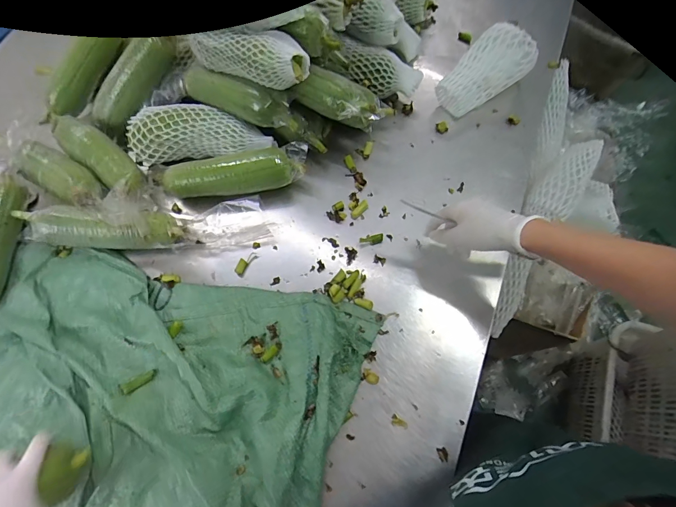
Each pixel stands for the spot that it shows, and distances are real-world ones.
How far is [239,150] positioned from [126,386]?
382 mm

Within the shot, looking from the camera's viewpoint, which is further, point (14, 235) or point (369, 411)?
point (14, 235)

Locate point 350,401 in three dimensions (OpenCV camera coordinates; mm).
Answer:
(17, 199, 492)

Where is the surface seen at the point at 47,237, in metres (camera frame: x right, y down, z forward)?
(-0.429, -0.024, 0.540)

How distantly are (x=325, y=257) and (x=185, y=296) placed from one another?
0.222m

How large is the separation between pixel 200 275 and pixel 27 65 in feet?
1.851

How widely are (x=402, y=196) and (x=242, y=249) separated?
272 millimetres

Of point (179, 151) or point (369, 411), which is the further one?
point (179, 151)

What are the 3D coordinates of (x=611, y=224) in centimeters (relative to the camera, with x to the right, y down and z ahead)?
(46.2, -4.9, 61.6)

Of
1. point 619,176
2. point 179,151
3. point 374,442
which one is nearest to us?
point 374,442

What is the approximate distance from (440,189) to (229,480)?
20.01 inches

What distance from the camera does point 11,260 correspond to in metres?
0.569

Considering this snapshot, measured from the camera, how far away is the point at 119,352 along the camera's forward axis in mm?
526

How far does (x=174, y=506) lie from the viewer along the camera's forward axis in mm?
460

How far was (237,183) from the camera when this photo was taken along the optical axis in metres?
0.568

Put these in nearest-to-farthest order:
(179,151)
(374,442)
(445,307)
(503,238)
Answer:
(503,238)
(374,442)
(445,307)
(179,151)

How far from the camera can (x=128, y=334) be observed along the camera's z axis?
523 millimetres

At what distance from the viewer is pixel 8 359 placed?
526mm

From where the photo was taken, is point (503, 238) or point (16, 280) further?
point (16, 280)

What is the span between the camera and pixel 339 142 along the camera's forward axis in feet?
2.073

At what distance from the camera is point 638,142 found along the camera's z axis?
0.677 m

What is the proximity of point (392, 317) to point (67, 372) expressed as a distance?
0.472 metres

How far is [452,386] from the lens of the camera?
501 millimetres
